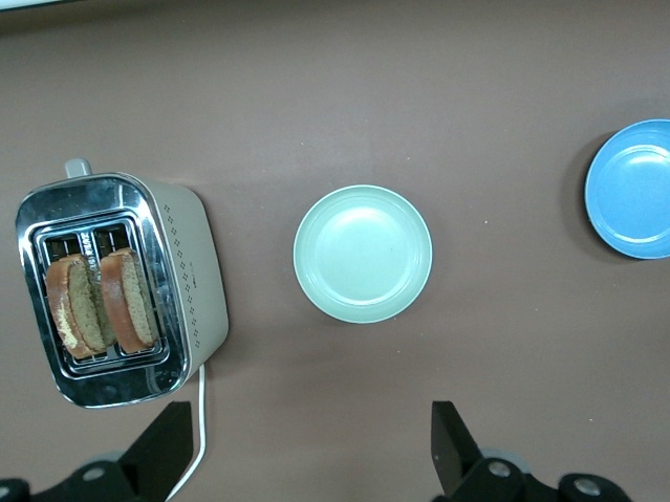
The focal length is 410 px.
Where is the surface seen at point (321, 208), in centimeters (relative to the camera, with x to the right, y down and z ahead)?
(-1.9, -6.1, 57.9)

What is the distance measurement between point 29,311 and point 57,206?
11.69 inches

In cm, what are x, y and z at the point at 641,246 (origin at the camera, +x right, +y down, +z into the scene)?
(45.0, -0.6, 58.7)

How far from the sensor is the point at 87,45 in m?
0.584

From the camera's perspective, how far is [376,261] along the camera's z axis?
0.597m

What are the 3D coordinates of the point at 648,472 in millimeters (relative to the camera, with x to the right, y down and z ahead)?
(494, 348, 627)

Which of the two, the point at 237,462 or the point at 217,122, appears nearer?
the point at 217,122

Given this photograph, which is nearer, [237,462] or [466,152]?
[466,152]

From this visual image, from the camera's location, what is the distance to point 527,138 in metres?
0.590

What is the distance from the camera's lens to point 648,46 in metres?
0.578

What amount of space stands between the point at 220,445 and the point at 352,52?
24.62 inches

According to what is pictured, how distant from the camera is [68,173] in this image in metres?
0.469

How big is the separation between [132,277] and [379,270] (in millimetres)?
329

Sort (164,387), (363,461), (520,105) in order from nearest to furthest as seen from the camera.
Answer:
1. (164,387)
2. (520,105)
3. (363,461)

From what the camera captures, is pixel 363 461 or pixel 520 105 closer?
pixel 520 105

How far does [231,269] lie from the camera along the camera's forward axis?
607 mm

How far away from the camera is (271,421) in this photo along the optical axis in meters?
0.625

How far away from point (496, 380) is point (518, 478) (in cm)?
57.5

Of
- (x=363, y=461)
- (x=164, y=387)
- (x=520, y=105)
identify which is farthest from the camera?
(x=363, y=461)

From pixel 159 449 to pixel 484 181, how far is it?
569 millimetres

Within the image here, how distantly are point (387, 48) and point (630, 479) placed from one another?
29.96 inches

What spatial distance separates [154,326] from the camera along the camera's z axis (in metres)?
0.425

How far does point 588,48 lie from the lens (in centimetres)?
57.9
